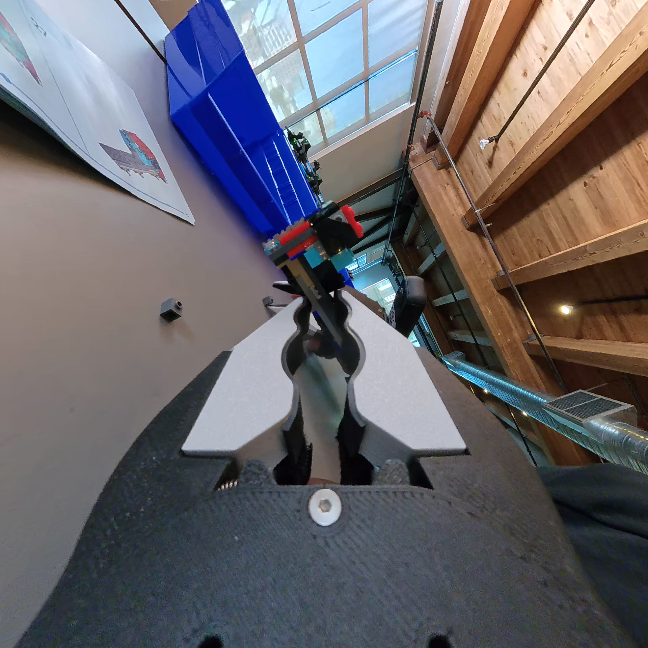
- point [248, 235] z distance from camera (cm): 38.8
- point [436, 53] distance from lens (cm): 331.1
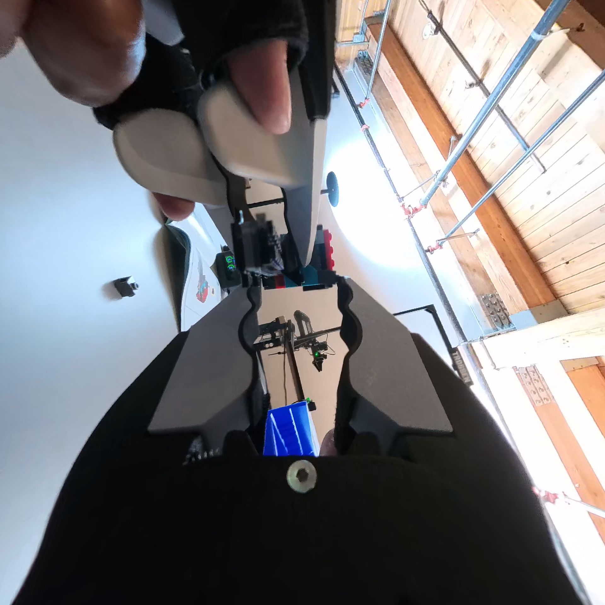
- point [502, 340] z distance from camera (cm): 227.4
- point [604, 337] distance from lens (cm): 153.6
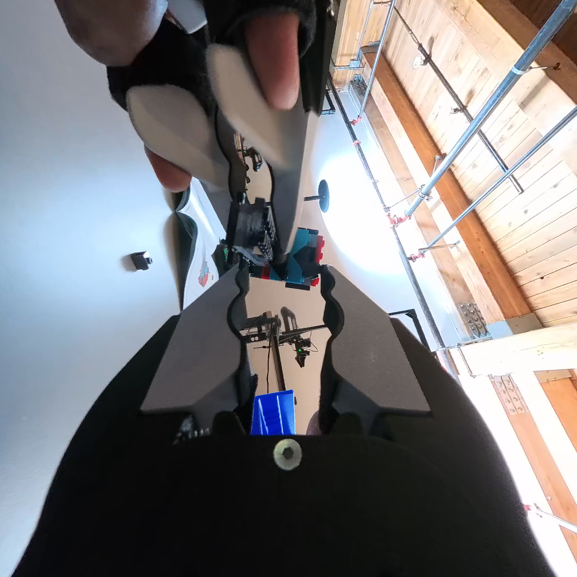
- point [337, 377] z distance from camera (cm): 7.1
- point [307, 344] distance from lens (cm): 203.1
